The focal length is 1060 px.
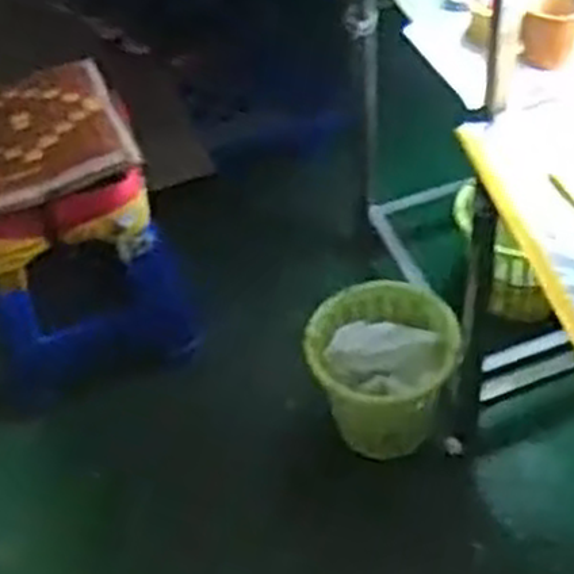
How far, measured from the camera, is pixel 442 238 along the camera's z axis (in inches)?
89.55

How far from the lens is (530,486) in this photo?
195.8 centimetres

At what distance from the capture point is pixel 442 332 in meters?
1.90

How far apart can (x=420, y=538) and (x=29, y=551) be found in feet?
2.34

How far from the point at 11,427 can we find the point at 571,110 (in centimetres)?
117.7

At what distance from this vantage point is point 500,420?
1953 millimetres

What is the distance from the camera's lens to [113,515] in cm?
205.6

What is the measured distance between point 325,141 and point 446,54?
1.08 metres

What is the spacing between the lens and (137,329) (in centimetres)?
210.4

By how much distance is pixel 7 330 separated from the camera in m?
1.94

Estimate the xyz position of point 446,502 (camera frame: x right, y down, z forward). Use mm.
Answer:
(294, 397, 1970)

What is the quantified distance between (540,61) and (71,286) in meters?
0.95

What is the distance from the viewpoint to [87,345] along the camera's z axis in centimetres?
204.2

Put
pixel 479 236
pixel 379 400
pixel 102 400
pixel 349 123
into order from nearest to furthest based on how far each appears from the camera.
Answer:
pixel 479 236
pixel 379 400
pixel 102 400
pixel 349 123

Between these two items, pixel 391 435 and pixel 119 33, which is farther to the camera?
pixel 119 33

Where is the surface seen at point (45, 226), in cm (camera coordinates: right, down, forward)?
(-41.1, -10.5, 184.7)

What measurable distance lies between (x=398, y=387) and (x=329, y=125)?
938 millimetres

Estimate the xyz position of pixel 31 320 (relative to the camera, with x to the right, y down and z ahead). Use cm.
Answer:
(-45.5, 5.7, 195.4)

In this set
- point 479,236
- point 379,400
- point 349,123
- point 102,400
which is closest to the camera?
point 479,236

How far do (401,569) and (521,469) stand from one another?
285 mm

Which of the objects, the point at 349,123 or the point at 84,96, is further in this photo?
the point at 349,123

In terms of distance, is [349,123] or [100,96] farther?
[349,123]

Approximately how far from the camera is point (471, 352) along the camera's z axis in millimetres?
1881
